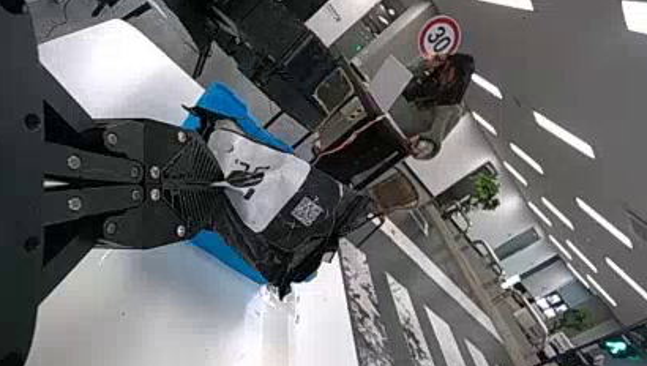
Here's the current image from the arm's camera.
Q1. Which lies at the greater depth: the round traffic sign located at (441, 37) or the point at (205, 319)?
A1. I think the round traffic sign located at (441, 37).

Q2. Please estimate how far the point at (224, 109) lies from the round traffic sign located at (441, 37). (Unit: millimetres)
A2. About 3426 mm.

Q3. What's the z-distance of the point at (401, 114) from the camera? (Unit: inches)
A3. It's 83.1 in away.

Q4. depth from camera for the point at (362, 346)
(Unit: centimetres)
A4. 208.0 cm or so.

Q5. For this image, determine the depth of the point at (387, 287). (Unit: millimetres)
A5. Estimated at 2976 mm.

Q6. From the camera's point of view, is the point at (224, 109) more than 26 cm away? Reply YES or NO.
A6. YES

